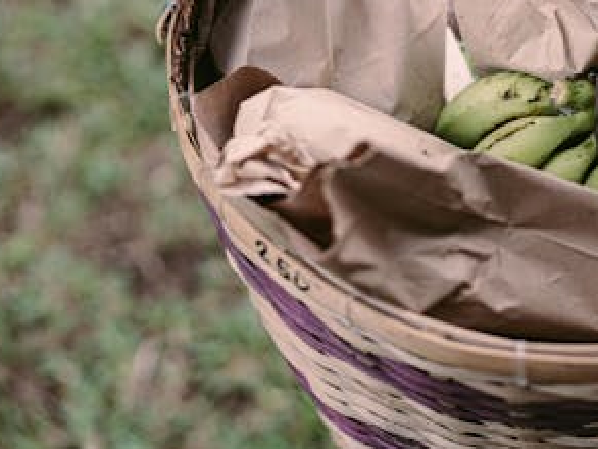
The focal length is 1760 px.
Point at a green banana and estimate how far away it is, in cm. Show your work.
Location: (507, 105)
Edges: (435, 123), (590, 84)
Size in the image = √((590 - 435)² + (123 - 84)²) = 160 px
Physical size ≈ 9.5 cm
Depth = focal length × physical size / size in the image = 1760 × 9.5 / 160 = 104.5 cm
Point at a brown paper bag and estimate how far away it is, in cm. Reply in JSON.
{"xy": [470, 227], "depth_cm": 94.2}
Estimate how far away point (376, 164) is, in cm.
90.6
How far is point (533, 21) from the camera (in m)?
1.036
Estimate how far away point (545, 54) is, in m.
1.037
